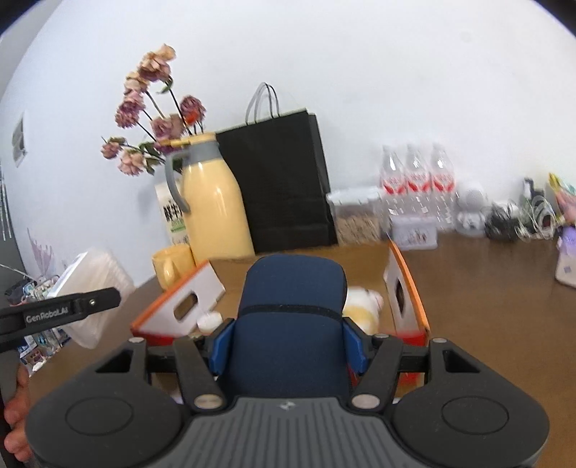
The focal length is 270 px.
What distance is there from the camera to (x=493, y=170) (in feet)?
1.715

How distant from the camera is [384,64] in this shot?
0.507 metres

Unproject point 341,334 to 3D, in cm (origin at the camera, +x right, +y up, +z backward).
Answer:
(2.5, -3.5, -12.1)

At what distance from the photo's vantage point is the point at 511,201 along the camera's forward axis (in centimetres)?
53.1

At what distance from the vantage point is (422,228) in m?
0.524

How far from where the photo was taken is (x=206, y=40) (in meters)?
0.585

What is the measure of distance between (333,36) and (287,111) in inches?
9.92

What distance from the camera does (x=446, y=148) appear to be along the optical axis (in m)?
0.547

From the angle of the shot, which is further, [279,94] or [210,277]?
[279,94]

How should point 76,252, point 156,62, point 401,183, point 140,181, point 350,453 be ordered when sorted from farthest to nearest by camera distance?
point 76,252
point 140,181
point 401,183
point 156,62
point 350,453

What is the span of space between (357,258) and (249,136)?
0.394 m

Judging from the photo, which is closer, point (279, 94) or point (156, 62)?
point (156, 62)

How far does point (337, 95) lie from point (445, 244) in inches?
17.57

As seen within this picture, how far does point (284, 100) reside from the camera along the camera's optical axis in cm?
61.9

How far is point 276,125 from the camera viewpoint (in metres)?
0.553

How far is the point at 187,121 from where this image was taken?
476mm

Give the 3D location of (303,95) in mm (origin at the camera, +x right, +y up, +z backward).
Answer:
(38, 427, -601)

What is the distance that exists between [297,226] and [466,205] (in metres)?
0.425

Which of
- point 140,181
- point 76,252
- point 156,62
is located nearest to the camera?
point 156,62

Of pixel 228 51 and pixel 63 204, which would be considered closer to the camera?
pixel 228 51

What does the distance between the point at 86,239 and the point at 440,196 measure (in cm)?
149.4

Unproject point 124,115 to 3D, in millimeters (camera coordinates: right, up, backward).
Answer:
(-437, 384, -537)

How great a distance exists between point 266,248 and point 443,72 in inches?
26.09
